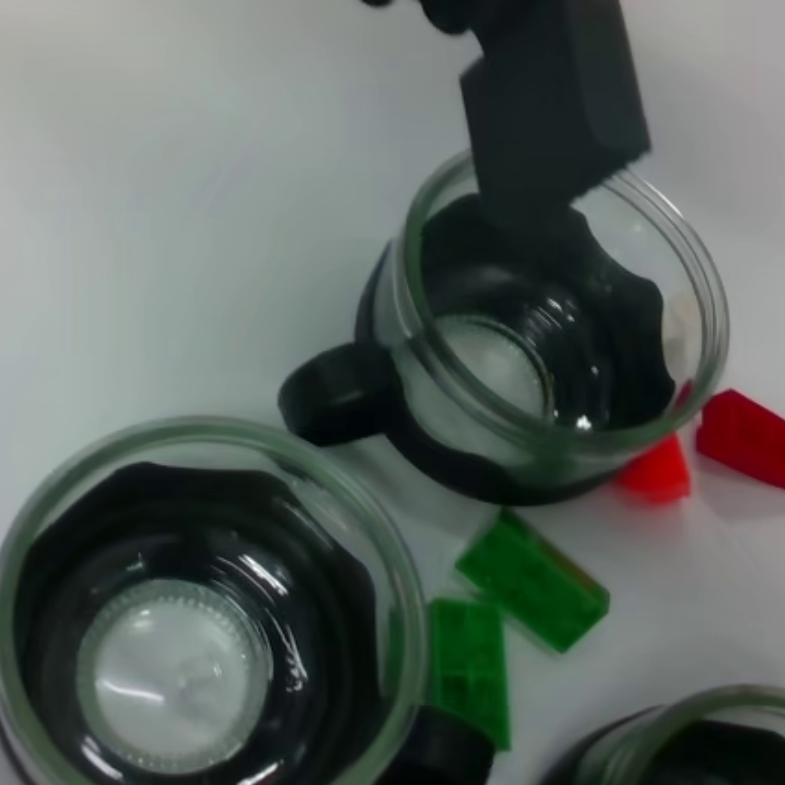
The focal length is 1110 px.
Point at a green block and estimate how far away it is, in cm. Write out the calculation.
Location: (512, 562)
Opposite edges: (480, 538), (590, 628)
Apparent span = √((590 - 480)² + (628 - 538)²) = 142 px
True span ≈ 3.2 cm
Depth = focal length × true span / apparent span = 1110 × 3.2 / 142 = 25.0 cm
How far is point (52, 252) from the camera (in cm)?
26.2
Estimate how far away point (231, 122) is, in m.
0.290
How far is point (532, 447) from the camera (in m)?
0.226
